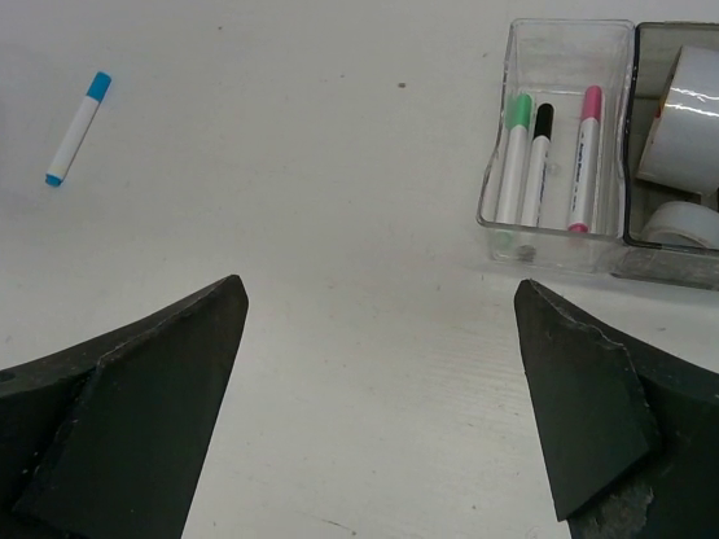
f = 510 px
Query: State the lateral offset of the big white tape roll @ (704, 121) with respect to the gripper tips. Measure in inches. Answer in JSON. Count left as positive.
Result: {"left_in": -6.8}
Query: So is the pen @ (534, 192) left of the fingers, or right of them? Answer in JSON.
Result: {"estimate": "right"}
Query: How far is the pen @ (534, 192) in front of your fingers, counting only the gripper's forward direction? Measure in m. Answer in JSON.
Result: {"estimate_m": 0.167}
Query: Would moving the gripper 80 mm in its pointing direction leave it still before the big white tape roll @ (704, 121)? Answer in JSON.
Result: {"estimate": true}
